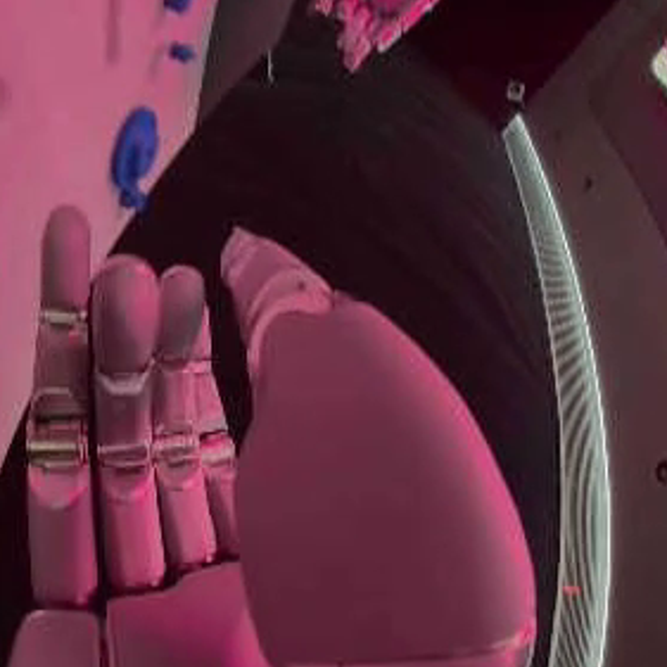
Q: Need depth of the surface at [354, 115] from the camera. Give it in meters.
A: 1.387 m
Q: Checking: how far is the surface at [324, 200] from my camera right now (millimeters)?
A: 1062 mm
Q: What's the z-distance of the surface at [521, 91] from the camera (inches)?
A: 98.1 in
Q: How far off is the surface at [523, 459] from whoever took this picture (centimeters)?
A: 125.7 cm
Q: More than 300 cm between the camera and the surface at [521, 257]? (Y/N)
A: N
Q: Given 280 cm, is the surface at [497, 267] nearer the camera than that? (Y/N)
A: Y
